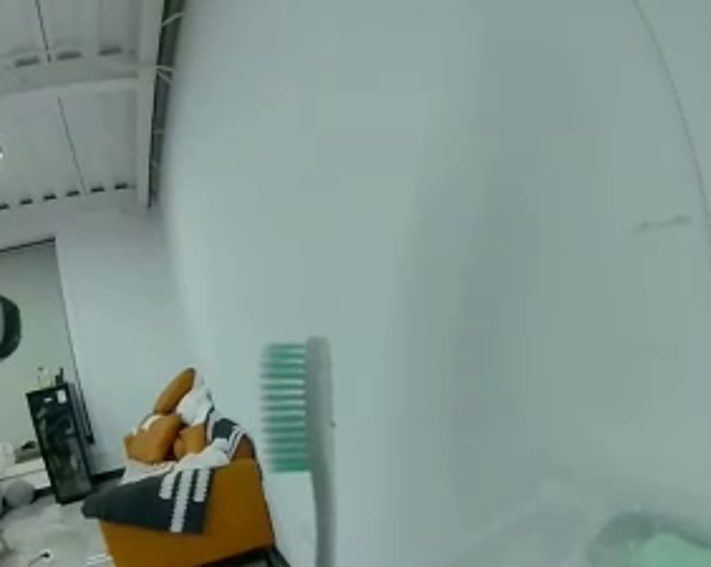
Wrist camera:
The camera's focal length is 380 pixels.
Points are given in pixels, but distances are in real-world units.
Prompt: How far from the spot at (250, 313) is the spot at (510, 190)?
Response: About 103.6 cm.

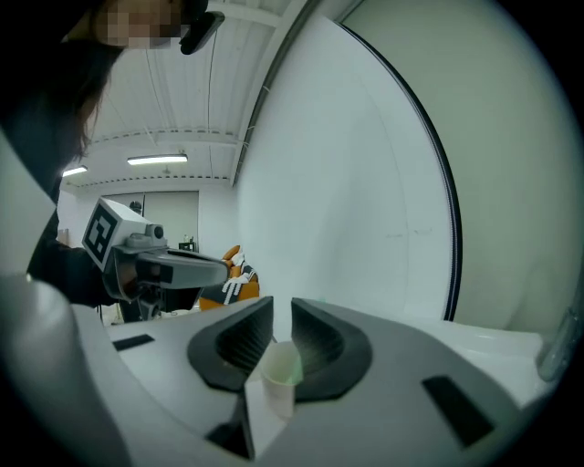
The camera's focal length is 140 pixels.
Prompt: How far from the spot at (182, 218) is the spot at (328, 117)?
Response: About 409.7 cm.

